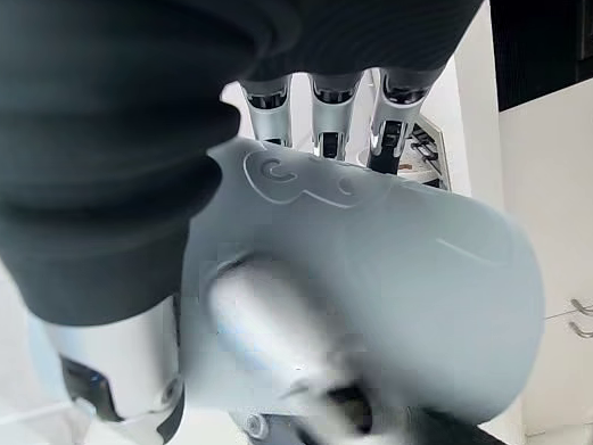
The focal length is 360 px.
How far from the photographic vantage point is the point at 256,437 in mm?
148

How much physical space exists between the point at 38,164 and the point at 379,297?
88mm

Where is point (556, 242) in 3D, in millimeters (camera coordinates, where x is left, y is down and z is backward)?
(-416, 33, -584)

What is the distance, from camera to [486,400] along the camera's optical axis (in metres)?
0.108

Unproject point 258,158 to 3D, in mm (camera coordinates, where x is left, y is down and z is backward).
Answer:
(12, -20, -111)

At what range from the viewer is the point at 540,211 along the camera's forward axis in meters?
0.546

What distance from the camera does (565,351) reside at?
762mm

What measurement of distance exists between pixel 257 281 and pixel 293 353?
0.021 metres

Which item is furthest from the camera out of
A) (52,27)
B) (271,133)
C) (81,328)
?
(271,133)

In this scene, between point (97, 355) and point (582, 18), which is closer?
point (97, 355)

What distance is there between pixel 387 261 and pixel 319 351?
0.034 meters

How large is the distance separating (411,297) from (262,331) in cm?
4.5

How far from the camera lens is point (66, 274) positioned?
58 millimetres

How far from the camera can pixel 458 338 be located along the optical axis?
4.18 inches

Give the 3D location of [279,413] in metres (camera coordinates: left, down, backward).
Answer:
(0.005, 0.058, -0.108)

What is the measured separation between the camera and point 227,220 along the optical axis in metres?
0.101

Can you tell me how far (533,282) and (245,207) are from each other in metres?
0.091

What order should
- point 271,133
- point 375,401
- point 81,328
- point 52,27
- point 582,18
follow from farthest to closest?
point 582,18 > point 271,133 > point 375,401 > point 81,328 > point 52,27

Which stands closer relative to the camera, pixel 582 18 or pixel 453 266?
pixel 453 266

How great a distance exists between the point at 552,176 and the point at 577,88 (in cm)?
12.3

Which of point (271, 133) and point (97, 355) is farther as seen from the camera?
point (271, 133)

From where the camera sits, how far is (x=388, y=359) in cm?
10.5

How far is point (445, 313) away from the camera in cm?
10.6
